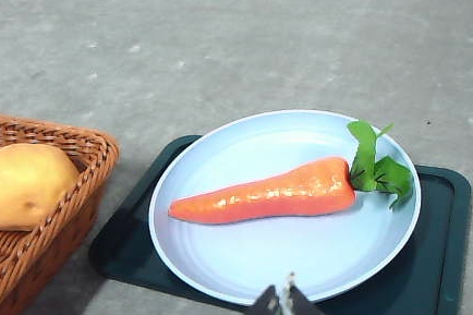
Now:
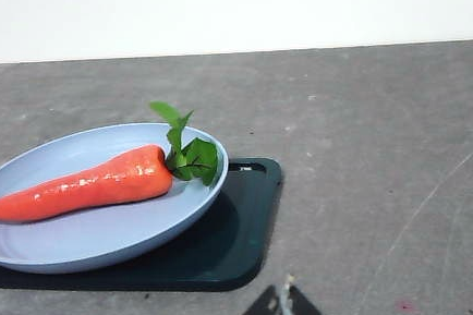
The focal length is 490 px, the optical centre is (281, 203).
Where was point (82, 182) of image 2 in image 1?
[268, 194]
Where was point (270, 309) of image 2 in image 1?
on the gripper
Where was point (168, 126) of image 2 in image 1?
[346, 121]
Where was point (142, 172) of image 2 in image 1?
[327, 190]
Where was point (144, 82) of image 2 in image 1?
[300, 26]
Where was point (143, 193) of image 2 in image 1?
[326, 210]
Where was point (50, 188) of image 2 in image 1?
[236, 194]
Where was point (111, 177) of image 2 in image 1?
[297, 192]
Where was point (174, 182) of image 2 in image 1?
[355, 195]
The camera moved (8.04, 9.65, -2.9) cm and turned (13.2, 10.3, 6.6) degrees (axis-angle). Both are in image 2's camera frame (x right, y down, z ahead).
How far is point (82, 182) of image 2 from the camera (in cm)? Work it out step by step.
Same point in image 1: (268, 194)
Lens distortion: small
Without the rotation = (268, 194) rotated by (-13.2, -10.3, -6.6) degrees = (183, 317)
Disparity in y = 317 - 182 = 135 px
Pixels from centre = 317 - 203 = 114 px
Depth = (focal length * move down - pixels from centre * move ahead) / disparity = (490 * 9.65 - 114 * (-2.9)) / 135 = (4728.5 - (-330.6)) / 135 = 5059.1 / 135 = 37.5 cm
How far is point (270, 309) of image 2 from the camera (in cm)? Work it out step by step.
Same point in image 1: it moves with the camera, so can't triangulate
Depth ~ 11.1 cm
